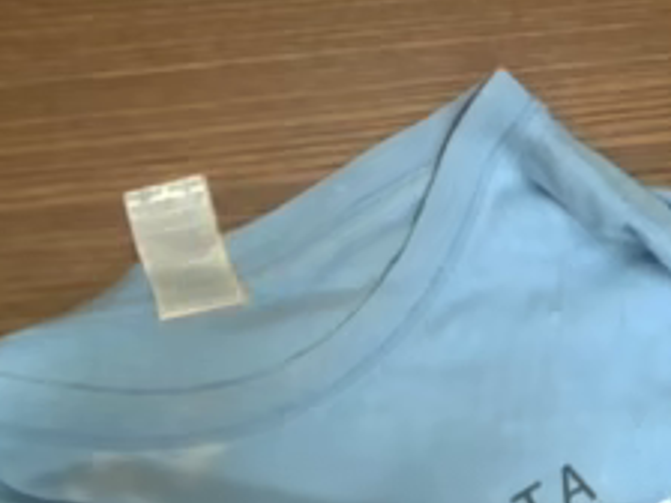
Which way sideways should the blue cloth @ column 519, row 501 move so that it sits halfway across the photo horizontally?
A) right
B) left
B) left
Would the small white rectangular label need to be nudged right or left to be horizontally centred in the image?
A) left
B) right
B) right
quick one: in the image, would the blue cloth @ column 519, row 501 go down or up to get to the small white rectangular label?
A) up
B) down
A) up
